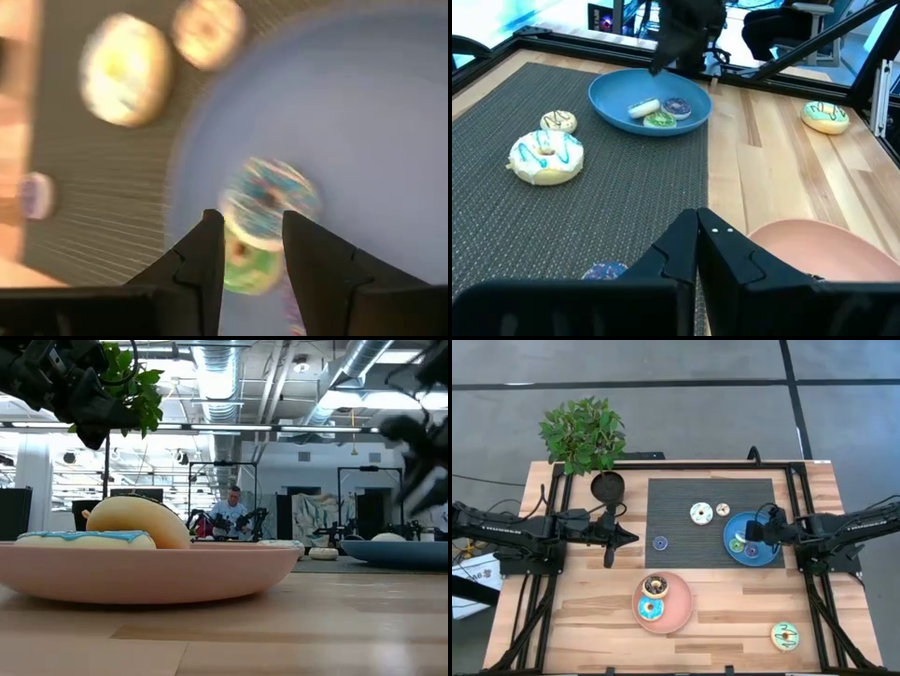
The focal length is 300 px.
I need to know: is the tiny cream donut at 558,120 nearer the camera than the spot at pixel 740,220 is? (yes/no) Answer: No.
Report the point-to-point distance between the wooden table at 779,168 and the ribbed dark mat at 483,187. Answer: 39.0 cm.
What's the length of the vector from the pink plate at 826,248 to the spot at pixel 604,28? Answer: 268.5 cm.
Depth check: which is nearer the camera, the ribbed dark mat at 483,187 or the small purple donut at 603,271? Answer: The small purple donut.
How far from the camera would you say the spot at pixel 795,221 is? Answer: 33.4 cm.
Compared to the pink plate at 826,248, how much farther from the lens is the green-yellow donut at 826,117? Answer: 23.1 cm.
